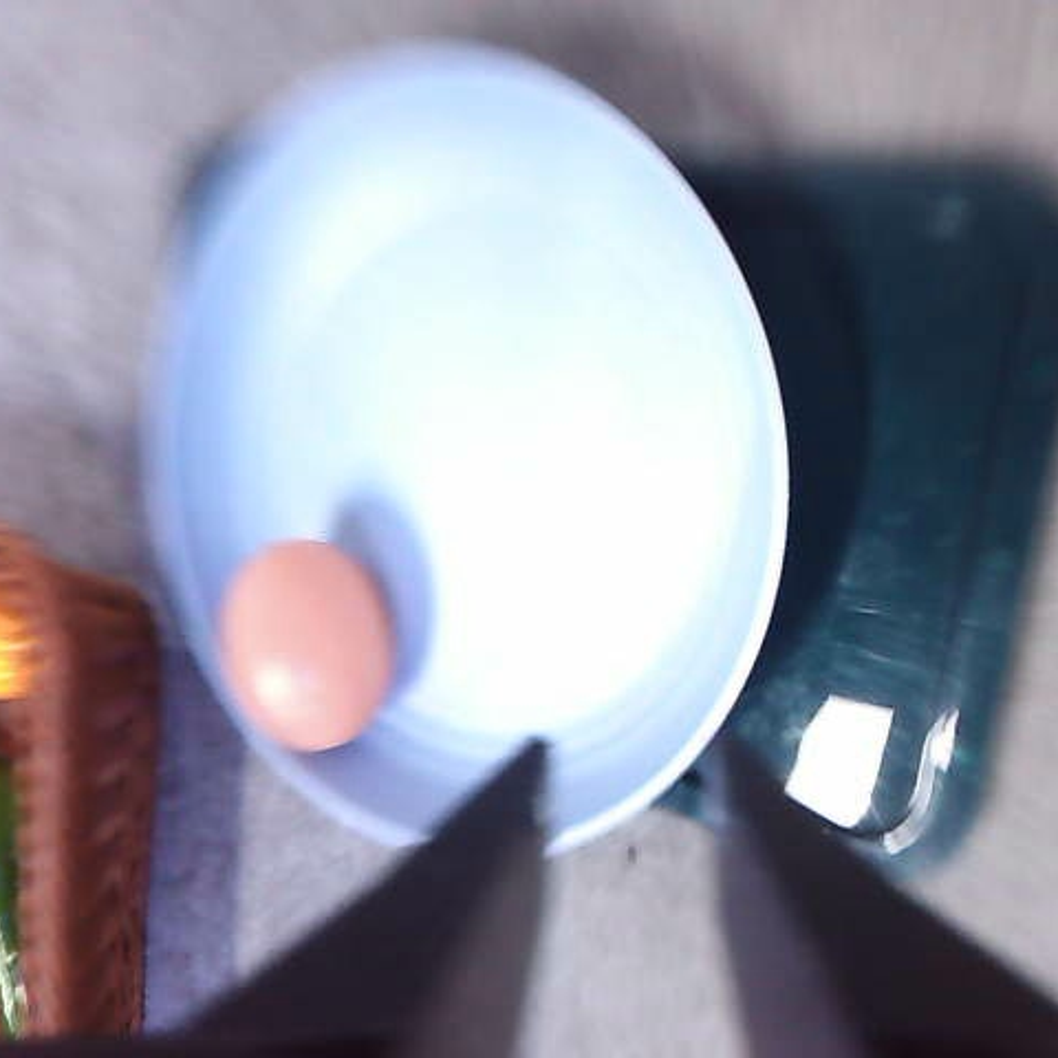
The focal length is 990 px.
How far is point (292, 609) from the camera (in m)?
0.26
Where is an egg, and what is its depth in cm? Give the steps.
Pixel: (307, 622)
Edges: (307, 541), (307, 750)
Size in the image = 750 - 541 = 209 px
Physical size ≈ 5.7 cm
Depth = focal length * physical size / size in the image = 990 * 5.7 / 209 = 27.0 cm
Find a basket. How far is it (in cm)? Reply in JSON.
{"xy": [76, 739], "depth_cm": 31.0}
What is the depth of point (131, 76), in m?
0.32
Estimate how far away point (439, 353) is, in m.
0.27
